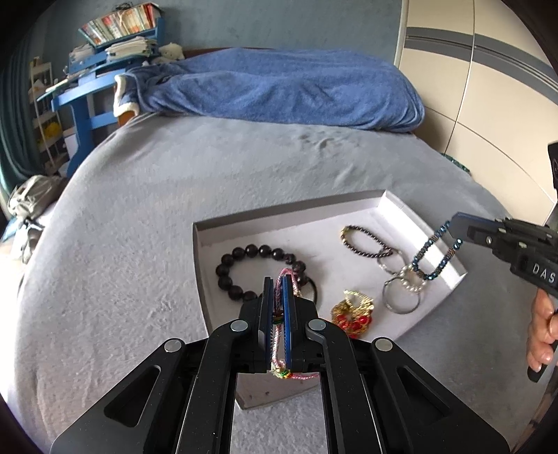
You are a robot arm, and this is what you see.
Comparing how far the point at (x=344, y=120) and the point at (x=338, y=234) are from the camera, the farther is the point at (x=344, y=120).
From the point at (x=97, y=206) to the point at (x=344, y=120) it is 87cm.
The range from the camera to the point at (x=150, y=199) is 30cm.
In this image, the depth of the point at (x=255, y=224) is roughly 26cm.
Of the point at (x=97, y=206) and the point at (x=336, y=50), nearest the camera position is the point at (x=97, y=206).
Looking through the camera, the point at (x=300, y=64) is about 79cm away.
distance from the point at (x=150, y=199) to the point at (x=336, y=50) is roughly 123cm
